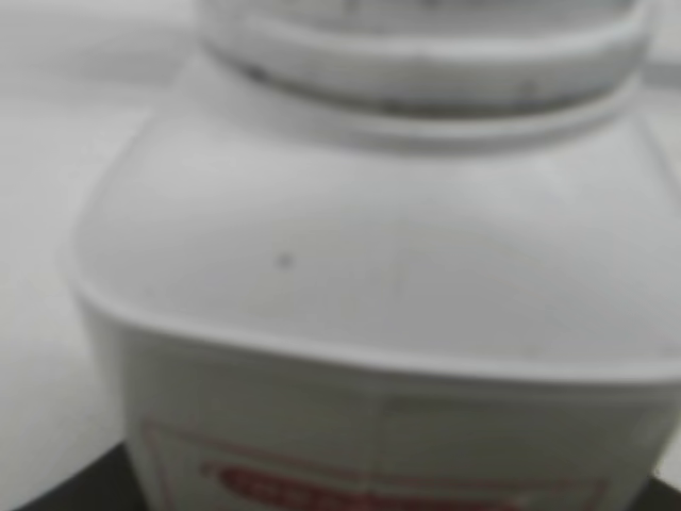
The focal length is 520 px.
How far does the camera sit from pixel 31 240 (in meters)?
0.176

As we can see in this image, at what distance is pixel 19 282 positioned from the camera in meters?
0.163

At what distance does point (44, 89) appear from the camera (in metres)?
0.240

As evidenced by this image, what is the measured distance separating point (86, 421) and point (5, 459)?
0.019m

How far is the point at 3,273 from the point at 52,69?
0.434 ft

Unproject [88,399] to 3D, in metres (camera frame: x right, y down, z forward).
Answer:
(-0.068, 0.042, 0.140)

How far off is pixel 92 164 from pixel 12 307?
0.235ft

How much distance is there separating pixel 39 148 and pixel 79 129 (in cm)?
1.9

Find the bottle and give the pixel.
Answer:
[372,299]

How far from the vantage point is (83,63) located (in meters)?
0.259

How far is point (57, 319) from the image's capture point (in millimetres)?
155

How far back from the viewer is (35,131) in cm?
21.8

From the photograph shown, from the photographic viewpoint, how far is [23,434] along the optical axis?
13.2cm

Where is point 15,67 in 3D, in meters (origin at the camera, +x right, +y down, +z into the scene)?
(-0.157, -0.083, 0.252)

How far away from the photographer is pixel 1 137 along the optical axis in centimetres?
21.3
